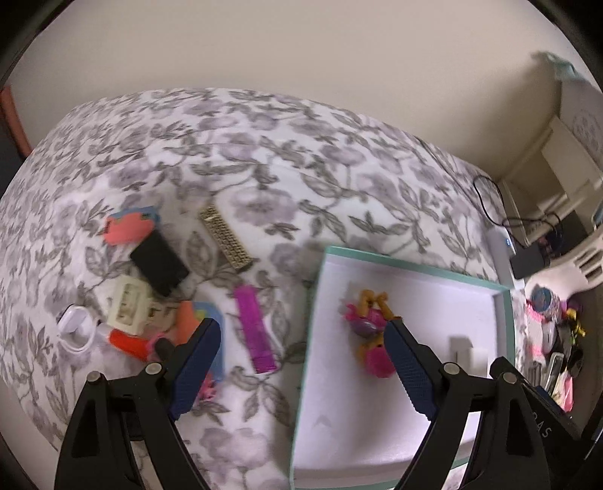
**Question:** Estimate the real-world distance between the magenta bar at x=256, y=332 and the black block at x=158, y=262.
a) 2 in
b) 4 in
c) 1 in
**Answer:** b)

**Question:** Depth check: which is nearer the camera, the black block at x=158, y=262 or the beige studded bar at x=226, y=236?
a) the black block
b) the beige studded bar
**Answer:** a)

